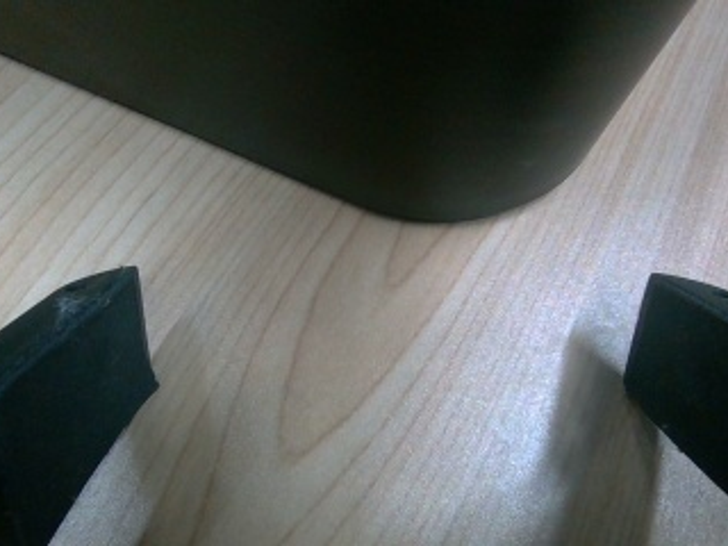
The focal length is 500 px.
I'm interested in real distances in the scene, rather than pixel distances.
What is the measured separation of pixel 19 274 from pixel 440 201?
9.0 centimetres

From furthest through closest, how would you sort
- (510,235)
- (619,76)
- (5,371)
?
(510,235), (619,76), (5,371)

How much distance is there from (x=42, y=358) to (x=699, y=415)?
8.9 centimetres

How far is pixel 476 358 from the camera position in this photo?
0.098m

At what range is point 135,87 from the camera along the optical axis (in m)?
0.108

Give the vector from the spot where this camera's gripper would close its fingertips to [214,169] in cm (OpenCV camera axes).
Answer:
(-3.9, -3.2, 0.1)

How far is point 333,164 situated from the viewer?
0.327 feet

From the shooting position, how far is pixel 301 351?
97 mm

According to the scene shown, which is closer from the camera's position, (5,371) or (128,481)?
(5,371)

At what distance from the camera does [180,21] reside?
0.274ft

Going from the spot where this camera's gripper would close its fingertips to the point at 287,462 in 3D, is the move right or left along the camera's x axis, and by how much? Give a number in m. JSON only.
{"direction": "left", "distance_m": 0.018}

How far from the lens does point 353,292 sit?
103 millimetres

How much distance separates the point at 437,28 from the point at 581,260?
6.5 cm

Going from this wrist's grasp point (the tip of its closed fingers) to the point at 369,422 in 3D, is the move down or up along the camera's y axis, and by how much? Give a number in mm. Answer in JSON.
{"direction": "down", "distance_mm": 20}

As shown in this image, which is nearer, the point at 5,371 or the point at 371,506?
the point at 5,371

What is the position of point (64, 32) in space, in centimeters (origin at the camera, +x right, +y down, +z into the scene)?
(-6.5, -5.2, 10.3)

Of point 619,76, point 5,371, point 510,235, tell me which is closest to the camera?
point 5,371

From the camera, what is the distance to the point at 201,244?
106 millimetres

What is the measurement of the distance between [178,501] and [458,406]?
2.10 inches

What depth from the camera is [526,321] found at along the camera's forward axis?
102 millimetres

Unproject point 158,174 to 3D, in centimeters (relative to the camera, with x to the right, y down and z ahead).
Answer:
(-4.8, -2.3, 11.3)

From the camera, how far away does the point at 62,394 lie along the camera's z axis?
63 millimetres

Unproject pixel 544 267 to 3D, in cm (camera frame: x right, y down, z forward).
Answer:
(3.9, -0.1, 10.7)

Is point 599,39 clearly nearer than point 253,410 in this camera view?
Yes

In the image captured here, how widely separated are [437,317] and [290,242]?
0.116ft

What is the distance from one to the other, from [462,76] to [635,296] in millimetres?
64

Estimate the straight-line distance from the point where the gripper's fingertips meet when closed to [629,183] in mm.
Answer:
64
